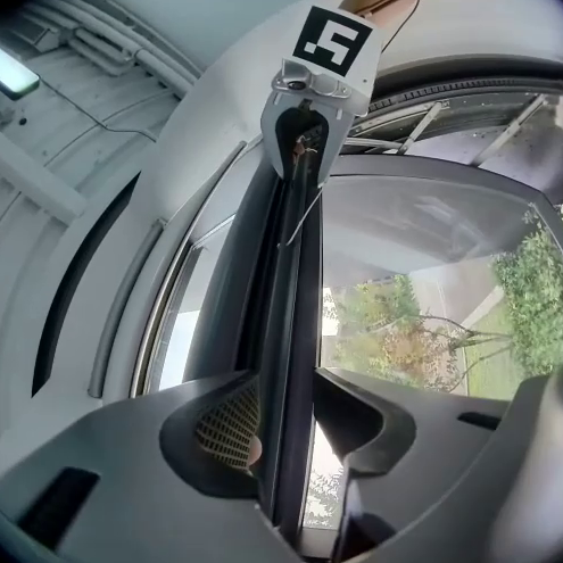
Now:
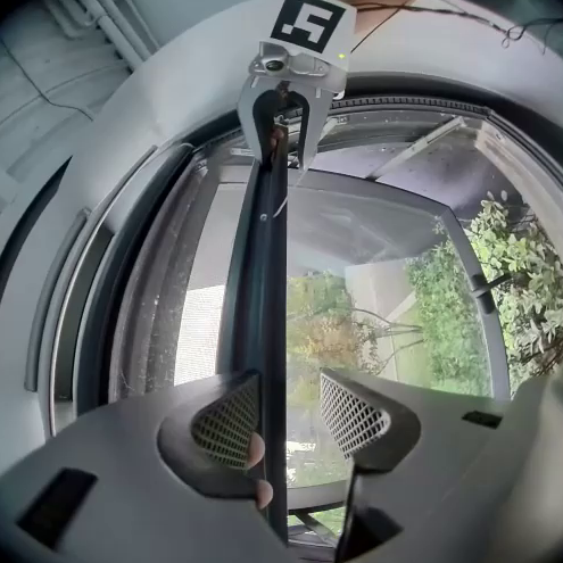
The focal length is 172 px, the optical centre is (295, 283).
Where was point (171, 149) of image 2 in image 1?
[260, 145]
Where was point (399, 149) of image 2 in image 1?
[493, 133]
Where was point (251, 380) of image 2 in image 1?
on the gripper
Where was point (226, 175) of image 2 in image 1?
[327, 168]
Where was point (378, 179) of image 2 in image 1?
[480, 164]
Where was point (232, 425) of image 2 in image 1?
on the gripper
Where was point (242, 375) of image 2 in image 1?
on the gripper
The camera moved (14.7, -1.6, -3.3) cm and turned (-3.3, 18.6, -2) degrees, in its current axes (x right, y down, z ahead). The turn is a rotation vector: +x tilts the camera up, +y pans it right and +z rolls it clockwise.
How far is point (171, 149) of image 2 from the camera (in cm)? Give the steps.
Same point in image 1: (260, 145)
Lens distortion: too large to triangulate
Depth by eye: about 33.2 cm
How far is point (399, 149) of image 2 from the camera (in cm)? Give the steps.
Same point in image 1: (493, 133)
Lens distortion: too large to triangulate
Depth by eye: about 34.9 cm
